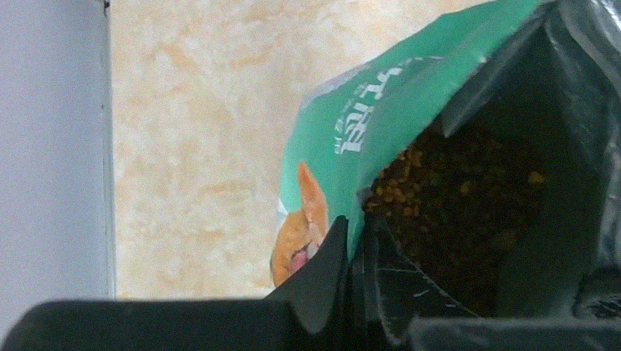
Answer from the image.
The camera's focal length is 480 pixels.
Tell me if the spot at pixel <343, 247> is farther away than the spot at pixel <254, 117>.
no
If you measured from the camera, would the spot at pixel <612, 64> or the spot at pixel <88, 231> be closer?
the spot at pixel <612, 64>
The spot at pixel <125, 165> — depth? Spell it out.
sixty-one centimetres
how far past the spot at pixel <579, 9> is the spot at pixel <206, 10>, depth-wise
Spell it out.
forty-seven centimetres
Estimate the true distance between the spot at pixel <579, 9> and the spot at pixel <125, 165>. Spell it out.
fifty-seven centimetres
